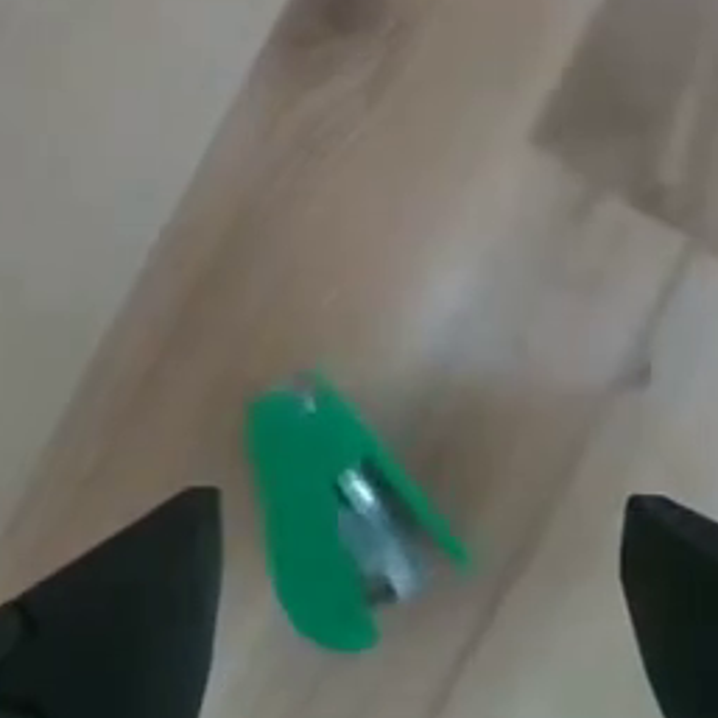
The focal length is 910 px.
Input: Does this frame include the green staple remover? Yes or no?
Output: Yes.
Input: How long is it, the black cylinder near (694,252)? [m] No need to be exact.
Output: I can't spot any black cylinder.
